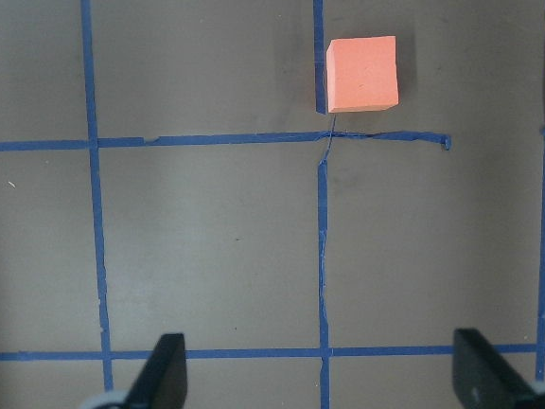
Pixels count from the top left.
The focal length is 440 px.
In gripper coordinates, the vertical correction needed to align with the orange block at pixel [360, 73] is 132 millimetres up.
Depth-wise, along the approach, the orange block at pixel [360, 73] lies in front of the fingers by 255 millimetres.
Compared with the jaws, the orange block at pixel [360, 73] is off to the right.
